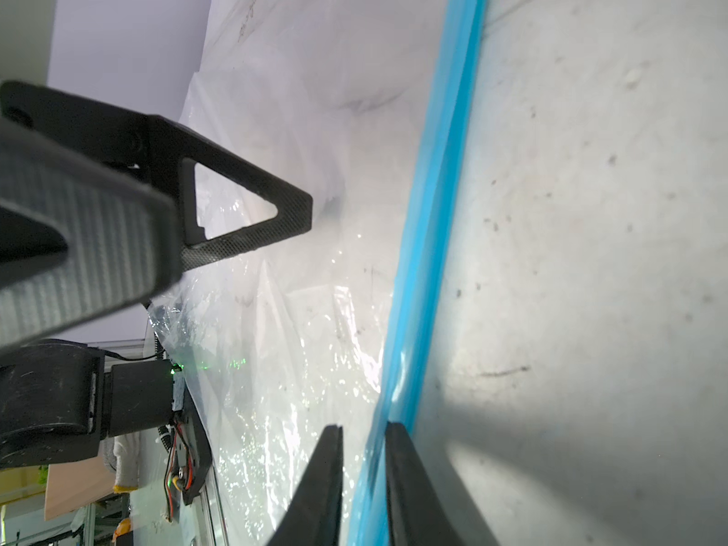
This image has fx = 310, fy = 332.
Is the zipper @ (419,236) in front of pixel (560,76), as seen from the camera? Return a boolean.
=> False
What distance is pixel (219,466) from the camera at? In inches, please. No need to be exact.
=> Maybe 9 in.
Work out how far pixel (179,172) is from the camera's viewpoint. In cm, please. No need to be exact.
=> I'd estimate 13 cm.
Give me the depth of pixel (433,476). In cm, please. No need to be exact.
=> That's 9 cm.
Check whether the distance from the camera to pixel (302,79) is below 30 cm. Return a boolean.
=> True
